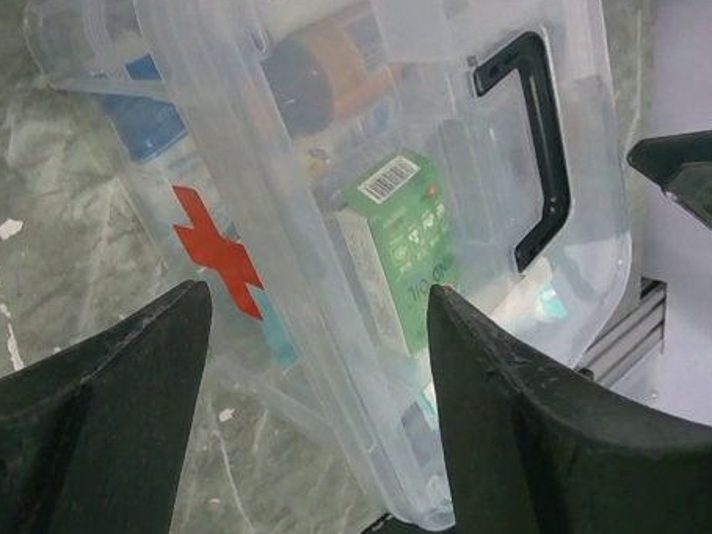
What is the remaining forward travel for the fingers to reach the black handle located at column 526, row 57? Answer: about 94 millimeters
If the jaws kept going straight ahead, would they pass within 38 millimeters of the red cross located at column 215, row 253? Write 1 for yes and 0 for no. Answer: 0
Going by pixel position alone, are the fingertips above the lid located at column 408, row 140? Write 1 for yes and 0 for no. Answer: 0
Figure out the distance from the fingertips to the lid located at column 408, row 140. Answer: about 58 millimeters
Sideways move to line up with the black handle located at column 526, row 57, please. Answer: right by 59 millimeters
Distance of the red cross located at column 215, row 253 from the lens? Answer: about 222 millimeters
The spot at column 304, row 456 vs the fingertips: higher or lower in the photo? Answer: lower
